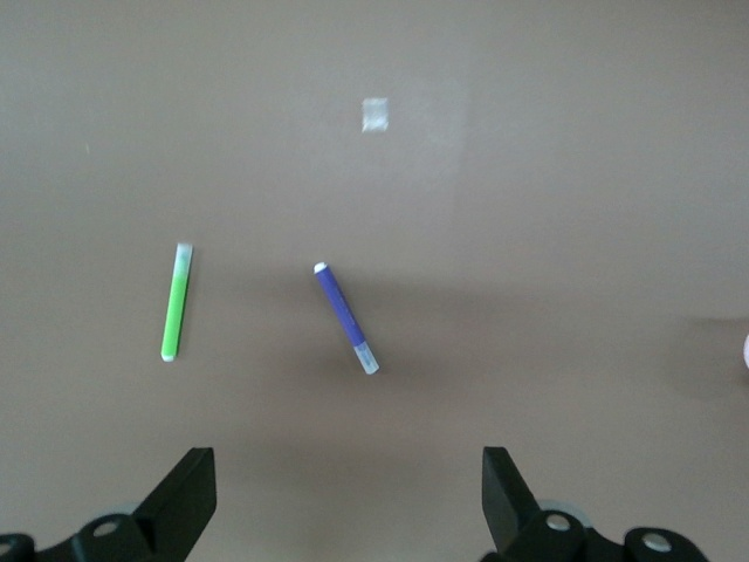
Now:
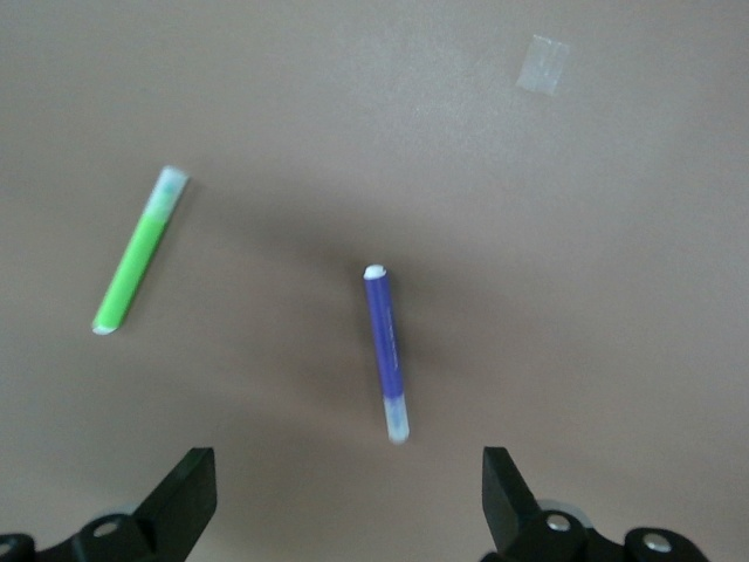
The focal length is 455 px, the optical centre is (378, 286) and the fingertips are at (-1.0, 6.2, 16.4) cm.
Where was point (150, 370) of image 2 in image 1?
[204, 377]
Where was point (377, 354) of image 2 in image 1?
[338, 319]
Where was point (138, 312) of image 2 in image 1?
[186, 341]
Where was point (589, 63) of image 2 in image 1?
[401, 105]
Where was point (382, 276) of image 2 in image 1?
[324, 268]
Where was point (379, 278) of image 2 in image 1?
[323, 269]
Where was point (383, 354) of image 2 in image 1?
[341, 317]
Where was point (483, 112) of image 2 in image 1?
[351, 152]
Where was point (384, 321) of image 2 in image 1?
[335, 296]
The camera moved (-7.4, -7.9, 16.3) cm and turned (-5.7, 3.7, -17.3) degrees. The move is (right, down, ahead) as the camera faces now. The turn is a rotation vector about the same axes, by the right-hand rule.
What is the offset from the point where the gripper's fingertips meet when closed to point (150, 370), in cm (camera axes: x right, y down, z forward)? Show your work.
Same point in image 1: (204, 377)
Lens distortion: small
Corrected for the turn = (204, 377) rotated by (5.7, -3.7, 17.3) degrees = (159, 272)
Parallax in y = 272 − 370 = -98 px
Pixels from centre = 272 − 286 = -14 px
Depth = (focal length × move down − pixels from centre × move ahead) ÷ parallax = (455 × (-7.9) − (-14) × 16.3) ÷ (-98) = (-3594.5 − (-228.2)) ÷ (-98) = -3366.3 ÷ (-98) = 34.4 cm
Right of the camera = (x − centre x) × depth ÷ focal length = (150 − 378) × 34.4 ÷ 455 = -17.2 cm
Down from the camera = (y − centre y) × depth ÷ focal length = (370 − 286) × 34.4 ÷ 455 = 6.4 cm
Offset = (right, down, depth) − fingertips = (-17.2, 6.4, 34.4) − (-1.0, 6.2, 16.4) = (-16.2, 0.2, 18.0) cm
Would the fingertips close on that exact spot? no
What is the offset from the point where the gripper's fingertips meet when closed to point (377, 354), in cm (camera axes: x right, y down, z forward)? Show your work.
Same point in image 1: (338, 319)
Lens distortion: small
Corrected for the turn = (338, 319) rotated by (5.7, -3.7, 17.3) degrees = (307, 257)
Parallax in y = 257 − 354 = -97 px
Pixels from centre = 257 − 286 = -29 px
Depth = (focal length × move down − pixels from centre × move ahead) ÷ parallax = (455 × (-7.9) − (-29) × 16.3) ÷ (-97) = (-3594.5 − (-472.7)) ÷ (-97) = -3121.8 ÷ (-97) = 32.2 cm
Right of the camera = (x − centre x) × depth ÷ focal length = (377 − 378) × 32.2 ÷ 455 = -0.1 cm
Down from the camera = (y − centre y) × depth ÷ focal length = (354 − 286) × 32.2 ÷ 455 = 4.8 cm
Offset = (right, down, depth) − fingertips = (-0.1, 4.8, 32.2) − (-1.0, 6.2, 16.4) = (0.9, -1.4, 15.8) cm
Would the fingertips close on that exact spot? no
